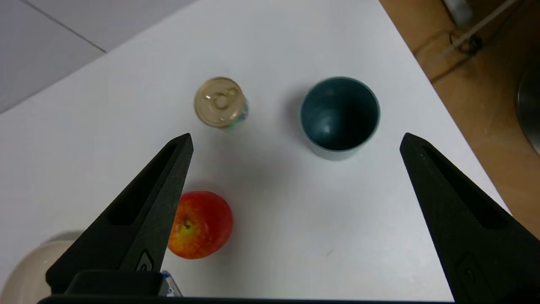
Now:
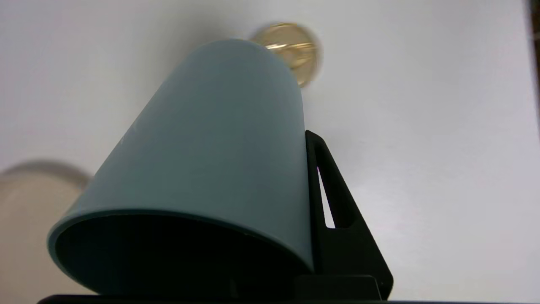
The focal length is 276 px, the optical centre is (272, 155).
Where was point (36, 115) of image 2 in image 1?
[49, 201]
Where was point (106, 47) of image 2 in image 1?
[94, 136]
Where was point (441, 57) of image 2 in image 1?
[339, 67]
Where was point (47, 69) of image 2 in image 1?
[55, 164]
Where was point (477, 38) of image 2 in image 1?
[361, 45]
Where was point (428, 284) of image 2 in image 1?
[397, 257]
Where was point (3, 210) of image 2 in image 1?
[30, 287]
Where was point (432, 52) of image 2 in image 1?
[331, 65]
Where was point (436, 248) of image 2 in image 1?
[392, 221]
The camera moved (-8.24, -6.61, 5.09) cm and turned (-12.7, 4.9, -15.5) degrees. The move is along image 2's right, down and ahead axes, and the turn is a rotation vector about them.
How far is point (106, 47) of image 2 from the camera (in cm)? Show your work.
Same point in image 1: (94, 136)
Lens distortion: small
Without the rotation = (94, 136) rotated by (12.7, -4.9, 15.5) degrees = (68, 12)
Disparity in x = 68 − 106 = -38 px
Pixels from centre = 68 − 272 = -204 px
Depth = (focal length × move right − pixels from centre × move ahead) / disparity = (276 × (-8.24) − (-204) × 5.09) / (-38) = (-2274.24 − (-1038.36)) / (-38) = -1235.88 / (-38) = 32.5 cm
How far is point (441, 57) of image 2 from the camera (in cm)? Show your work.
Same point in image 1: (339, 67)
Lens distortion: small
Without the rotation = (339, 67) rotated by (12.7, -4.9, 15.5) degrees = (351, 17)
Disparity in x = 351 − 441 = -90 px
Pixels from centre = 351 − 272 = 79 px
Depth = (focal length × move right − pixels from centre × move ahead) / disparity = (276 × (-8.24) − 79 × 5.09) / (-90) = (-2274.24 − 402.11) / (-90) = -2676.35 / (-90) = 29.7 cm
